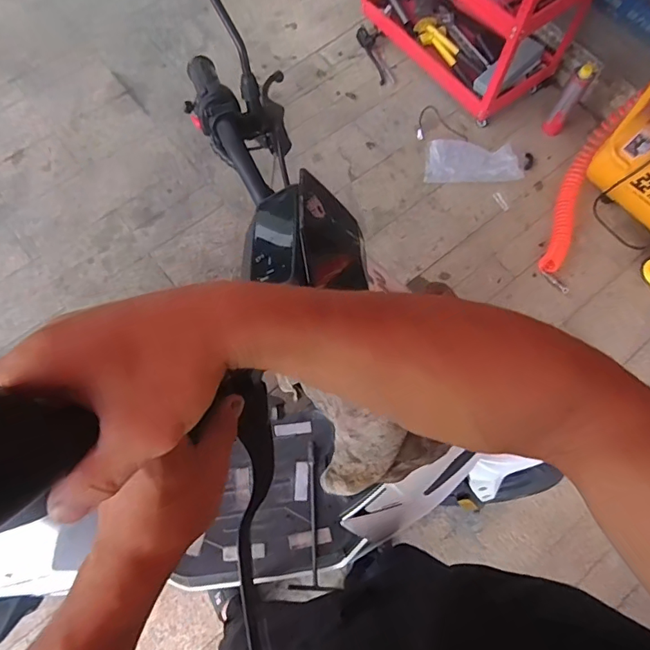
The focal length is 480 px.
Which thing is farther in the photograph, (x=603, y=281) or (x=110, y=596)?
(x=603, y=281)

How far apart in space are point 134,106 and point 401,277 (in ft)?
3.568

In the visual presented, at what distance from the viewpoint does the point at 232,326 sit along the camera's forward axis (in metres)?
0.216

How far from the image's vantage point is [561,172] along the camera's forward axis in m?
1.514

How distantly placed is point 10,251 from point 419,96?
1.394 m

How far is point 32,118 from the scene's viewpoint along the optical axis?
1.640m

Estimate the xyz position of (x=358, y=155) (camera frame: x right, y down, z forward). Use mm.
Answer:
(109, -560, 1596)

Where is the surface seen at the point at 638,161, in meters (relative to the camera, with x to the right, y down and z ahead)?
(0.826, -0.430, 1.275)

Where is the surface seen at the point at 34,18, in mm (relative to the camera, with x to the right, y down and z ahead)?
(-1075, -1134, 1788)

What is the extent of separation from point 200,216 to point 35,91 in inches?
30.76

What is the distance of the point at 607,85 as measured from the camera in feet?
4.818

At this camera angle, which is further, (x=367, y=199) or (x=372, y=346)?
(x=367, y=199)

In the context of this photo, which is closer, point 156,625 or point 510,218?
point 156,625

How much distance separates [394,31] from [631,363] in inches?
51.03

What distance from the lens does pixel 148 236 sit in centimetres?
150.0

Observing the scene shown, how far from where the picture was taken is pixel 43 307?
56.07 inches

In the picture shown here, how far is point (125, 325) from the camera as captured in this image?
20.6 cm

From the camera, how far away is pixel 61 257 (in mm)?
1478

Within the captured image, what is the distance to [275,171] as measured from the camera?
5.143 feet

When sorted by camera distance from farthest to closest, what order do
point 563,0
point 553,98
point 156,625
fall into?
point 553,98, point 563,0, point 156,625

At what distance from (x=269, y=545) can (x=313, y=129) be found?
1.288 m

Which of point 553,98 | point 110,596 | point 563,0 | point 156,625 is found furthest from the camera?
point 553,98

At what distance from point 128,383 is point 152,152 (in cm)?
159.3
